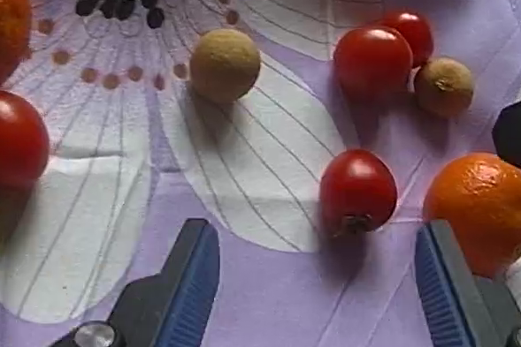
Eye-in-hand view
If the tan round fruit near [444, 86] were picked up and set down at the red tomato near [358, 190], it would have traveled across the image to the left.
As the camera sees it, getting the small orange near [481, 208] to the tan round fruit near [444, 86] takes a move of 0.3 cm left, 4.4 cm up and 5.0 cm forward.
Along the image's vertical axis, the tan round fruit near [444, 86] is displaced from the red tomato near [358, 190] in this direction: up.
